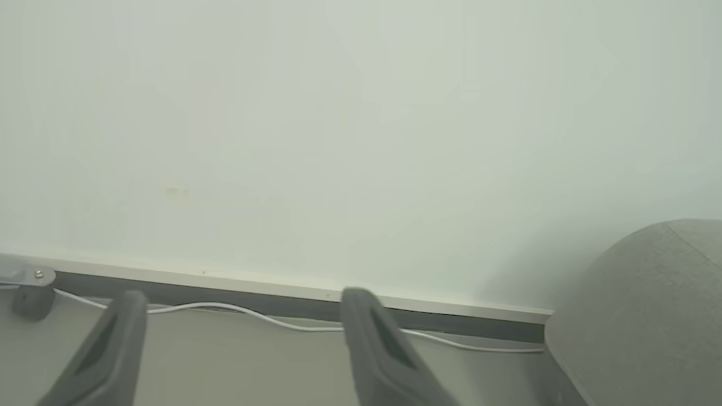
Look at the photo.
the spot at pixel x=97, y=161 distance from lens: 637 millimetres
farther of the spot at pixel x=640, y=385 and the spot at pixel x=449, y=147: The spot at pixel x=449, y=147
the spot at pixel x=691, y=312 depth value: 591 millimetres
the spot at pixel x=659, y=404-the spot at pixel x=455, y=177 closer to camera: The spot at pixel x=659, y=404
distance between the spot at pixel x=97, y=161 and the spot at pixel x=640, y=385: 746 millimetres
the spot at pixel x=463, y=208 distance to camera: 799 millimetres
